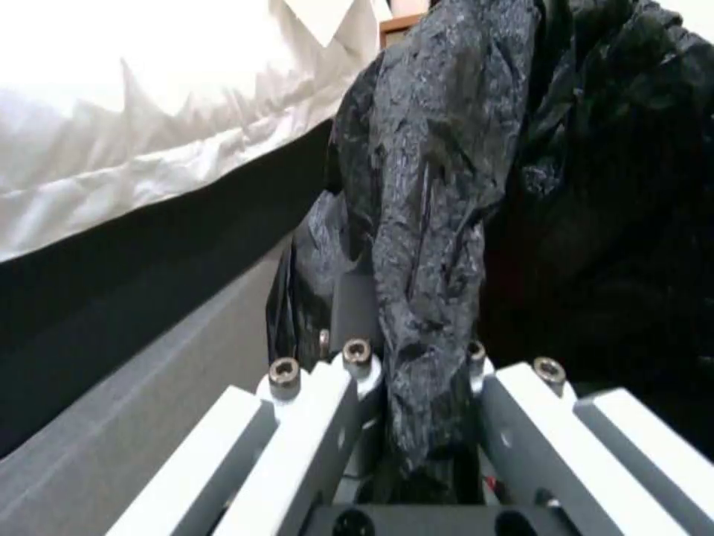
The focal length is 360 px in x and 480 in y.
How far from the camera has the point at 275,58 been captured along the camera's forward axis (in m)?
0.472

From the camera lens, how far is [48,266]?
0.294 meters

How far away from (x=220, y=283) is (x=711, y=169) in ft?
1.547

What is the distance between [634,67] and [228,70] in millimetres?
376

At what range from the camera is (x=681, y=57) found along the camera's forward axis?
0.150 m

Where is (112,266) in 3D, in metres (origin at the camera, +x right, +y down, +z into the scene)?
(-0.232, 0.000, 0.344)

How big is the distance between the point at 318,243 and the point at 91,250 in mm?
286

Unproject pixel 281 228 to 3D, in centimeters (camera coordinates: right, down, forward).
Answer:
(-12.3, -4.7, 60.4)

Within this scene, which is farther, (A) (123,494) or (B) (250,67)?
(B) (250,67)

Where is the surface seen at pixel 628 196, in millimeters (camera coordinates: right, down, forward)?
(133, -26, 175)

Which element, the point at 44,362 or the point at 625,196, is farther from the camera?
the point at 44,362

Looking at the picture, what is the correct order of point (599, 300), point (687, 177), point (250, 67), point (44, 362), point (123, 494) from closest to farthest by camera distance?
point (687, 177), point (599, 300), point (44, 362), point (123, 494), point (250, 67)

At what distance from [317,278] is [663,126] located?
0.532ft

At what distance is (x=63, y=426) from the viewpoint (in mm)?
311

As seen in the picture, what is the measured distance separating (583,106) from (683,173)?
0.189 ft

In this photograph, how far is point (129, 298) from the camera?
0.364 metres

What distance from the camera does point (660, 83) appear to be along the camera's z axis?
0.155 metres

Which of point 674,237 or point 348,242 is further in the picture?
point 674,237

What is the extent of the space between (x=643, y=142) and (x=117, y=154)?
36.0 cm

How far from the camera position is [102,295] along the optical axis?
33.8cm

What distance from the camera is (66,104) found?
0.256 metres

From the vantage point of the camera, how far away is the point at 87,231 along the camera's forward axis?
31.8 centimetres

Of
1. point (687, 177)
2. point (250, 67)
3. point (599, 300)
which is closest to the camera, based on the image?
point (687, 177)
